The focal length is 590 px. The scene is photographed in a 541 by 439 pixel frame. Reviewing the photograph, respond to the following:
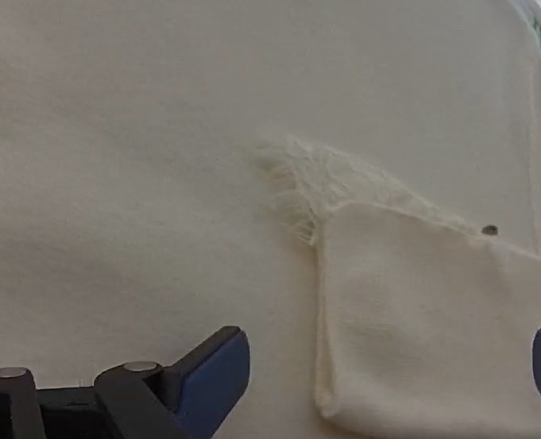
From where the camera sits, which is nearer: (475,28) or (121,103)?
(121,103)

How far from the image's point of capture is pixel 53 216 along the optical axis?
0.15 m

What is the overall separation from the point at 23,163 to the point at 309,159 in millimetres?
100

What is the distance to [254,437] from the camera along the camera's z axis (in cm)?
17.2

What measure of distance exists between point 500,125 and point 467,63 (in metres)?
0.04

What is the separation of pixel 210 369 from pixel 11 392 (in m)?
0.04

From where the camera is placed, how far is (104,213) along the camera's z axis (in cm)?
15.8

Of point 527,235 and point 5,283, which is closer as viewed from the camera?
point 5,283

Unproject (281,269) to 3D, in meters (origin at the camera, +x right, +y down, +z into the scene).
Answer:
(0.003, 0.016, 0.192)

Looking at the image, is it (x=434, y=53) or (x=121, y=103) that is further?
(x=434, y=53)

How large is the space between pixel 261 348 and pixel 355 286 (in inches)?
1.82

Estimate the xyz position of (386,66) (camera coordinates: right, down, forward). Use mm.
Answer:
(48, -65, 245)

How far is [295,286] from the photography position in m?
0.19

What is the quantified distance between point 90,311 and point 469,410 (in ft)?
0.54

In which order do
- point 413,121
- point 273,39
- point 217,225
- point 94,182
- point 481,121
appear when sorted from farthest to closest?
point 481,121, point 413,121, point 273,39, point 217,225, point 94,182

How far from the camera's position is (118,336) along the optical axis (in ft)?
0.50

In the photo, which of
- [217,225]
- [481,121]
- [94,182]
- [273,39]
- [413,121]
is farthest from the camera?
[481,121]

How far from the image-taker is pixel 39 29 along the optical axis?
154 millimetres

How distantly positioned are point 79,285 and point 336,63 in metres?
0.13

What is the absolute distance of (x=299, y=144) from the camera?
206 millimetres

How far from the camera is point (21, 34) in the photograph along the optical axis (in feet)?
0.49

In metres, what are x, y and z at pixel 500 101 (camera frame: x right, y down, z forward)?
(0.124, -0.065, 0.302)

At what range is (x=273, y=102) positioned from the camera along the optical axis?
0.20m
